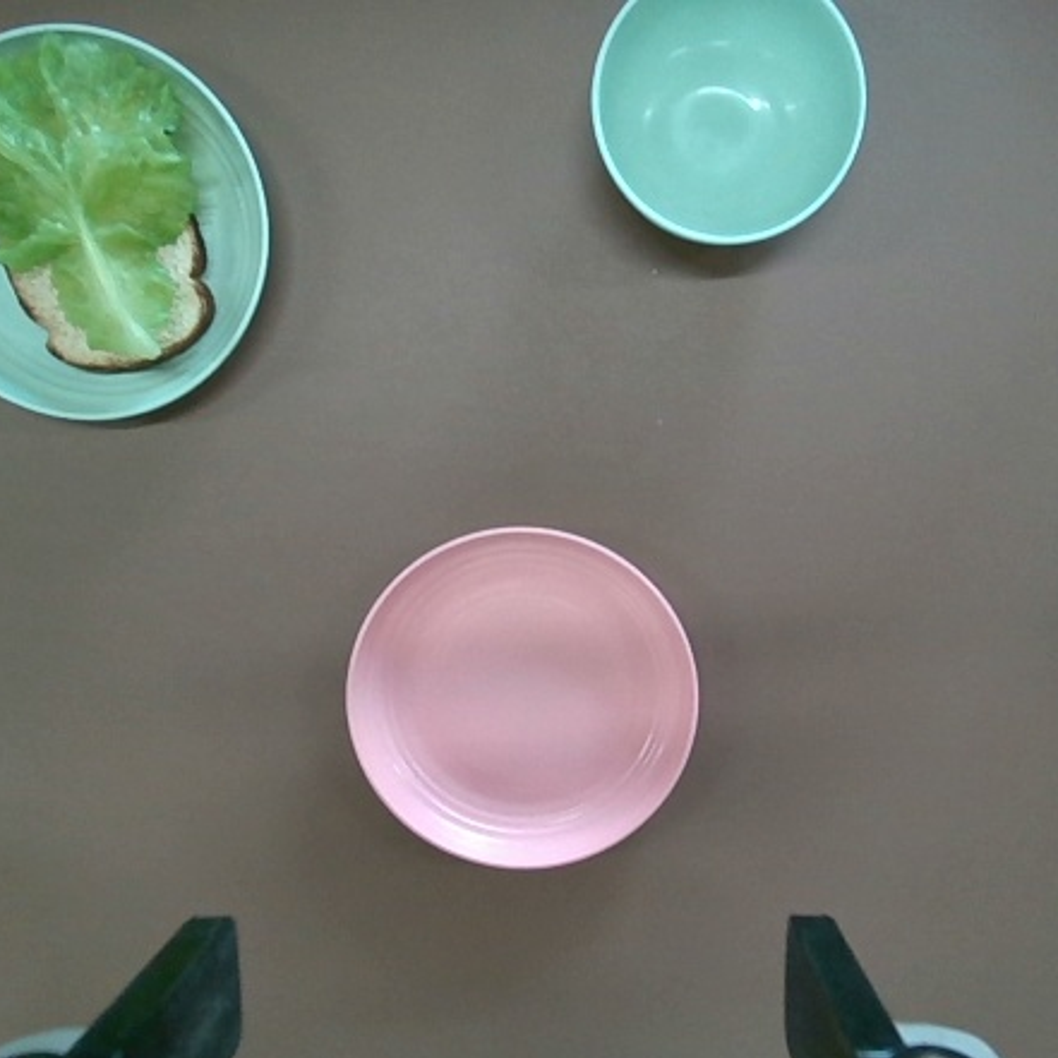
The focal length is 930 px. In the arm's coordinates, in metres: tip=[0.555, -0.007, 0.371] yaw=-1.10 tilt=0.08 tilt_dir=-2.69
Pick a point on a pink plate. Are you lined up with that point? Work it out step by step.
Pink plate: at (521, 677)
Spot straight below the gripper: (556, 583)
Offset right in the picture ≈ -0.022 m
Offset up in the picture ≈ -0.055 m
Picture right, in the arm's axes = (cos(yaw), sin(yaw)) = (cos(-1.10), sin(-1.10)) = (0.454, -0.891)
Picture up, in the arm's axes = (-sin(yaw), cos(yaw)) = (0.891, 0.454)
Move = offset right · picture right + offset up · picture up = -0.022 · (0.454, -0.891) + (-0.055) · (0.891, 0.454) = (-0.059, -0.005) m
Target = tip + move = (0.555, -0.007) + (-0.059, -0.005) = (0.496, -0.012) m
Distance to move = √((-0.059)² + (-0.005)²) = 0.059 m
Lined up (within 0.02 m)? 0.059 ≥ 0.02, so no
